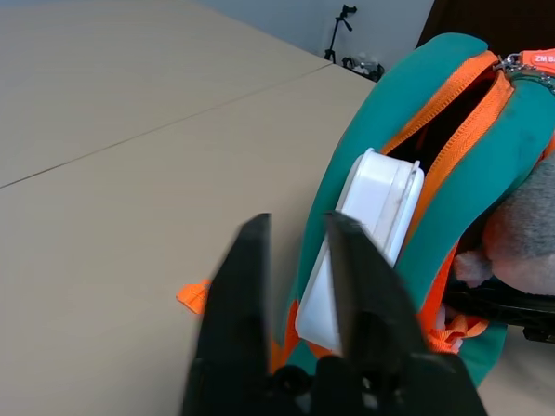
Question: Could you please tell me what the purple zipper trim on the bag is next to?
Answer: The zipper trim is orange, not purple.

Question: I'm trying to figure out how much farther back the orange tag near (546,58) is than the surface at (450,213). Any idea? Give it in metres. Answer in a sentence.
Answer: Seen from the camera, the orange tag near (546,58) lies further off than the surface at (450,213) by about 0.029 metres.

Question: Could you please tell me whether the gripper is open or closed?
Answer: The gripper is open, with a gap between its fingers.

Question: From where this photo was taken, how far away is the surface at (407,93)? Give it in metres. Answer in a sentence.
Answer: The distance from the camera to the surface at (407,93) is 0.182 metres.

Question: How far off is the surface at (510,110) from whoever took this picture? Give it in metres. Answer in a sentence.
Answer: The camera sees the surface at (510,110) at a depth of 0.165 metres.

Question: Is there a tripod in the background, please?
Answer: Yes, there is a small black tripod in the background.

